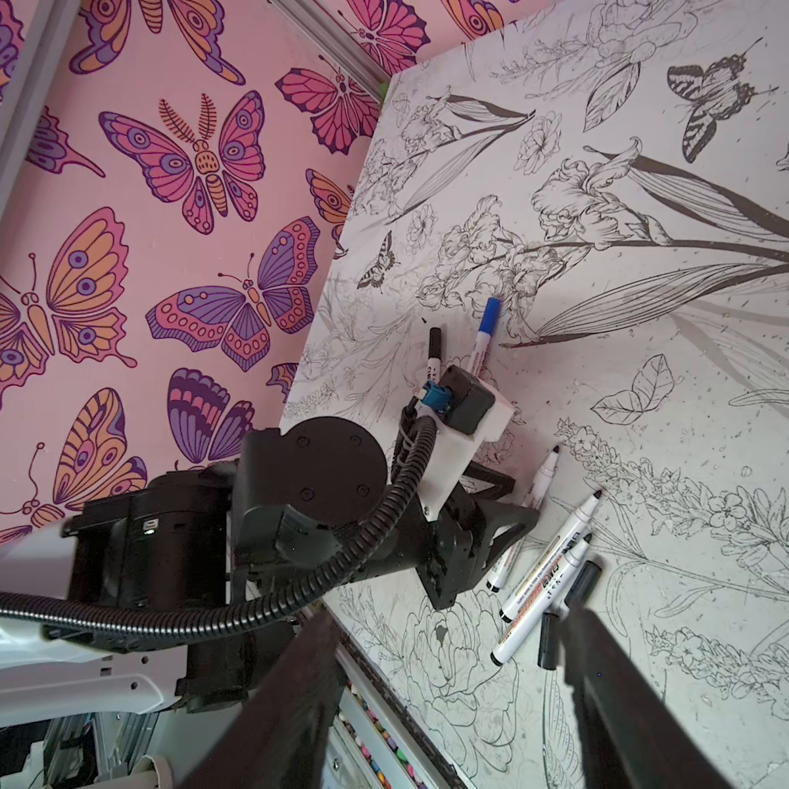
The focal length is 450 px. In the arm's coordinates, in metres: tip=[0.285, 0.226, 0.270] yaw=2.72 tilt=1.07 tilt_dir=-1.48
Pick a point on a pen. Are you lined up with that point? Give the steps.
Pen: at (541, 491)
Spot straight below the gripper: (728, 601)
Gap right in the image ≈ -0.120 m
Gap up in the image ≈ 0.078 m
Image right, in the arm's axes = (cos(yaw), sin(yaw)) = (cos(2.72), sin(2.72)) = (-0.912, 0.409)
Image up, in the arm's axes = (-sin(yaw), cos(yaw)) = (-0.409, -0.912)
Move = gap right × image right + gap up × image up = -0.120 × (-0.912, 0.409) + 0.078 × (-0.409, -0.912) = (0.078, -0.120) m
Target = tip + move = (0.285, 0.226) + (0.078, -0.120) = (0.363, 0.106) m
Length of the move = √(0.078² + (-0.120)²) = 0.143 m
Lined up (within 0.02 m)? 0.143 ≥ 0.02, so no
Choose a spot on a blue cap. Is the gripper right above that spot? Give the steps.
Blue cap: at (492, 302)
Spot straight below the gripper: (728, 601)
Gap right in the image ≈ -0.148 m
Gap up in the image ≈ 0.255 m
Image right, in the arm's axes = (cos(yaw), sin(yaw)) = (cos(2.72), sin(2.72)) = (-0.912, 0.409)
Image up, in the arm's axes = (-sin(yaw), cos(yaw)) = (-0.409, -0.912)
Move = gap right × image right + gap up × image up = -0.148 × (-0.912, 0.409) + 0.255 × (-0.409, -0.912) = (0.031, -0.293) m
Target = tip + move = (0.285, 0.226) + (0.031, -0.293) = (0.316, -0.067) m
Length of the move = √(0.031² + (-0.293)²) = 0.295 m
Lined up (within 0.02 m)? 0.295 ≥ 0.02, so no
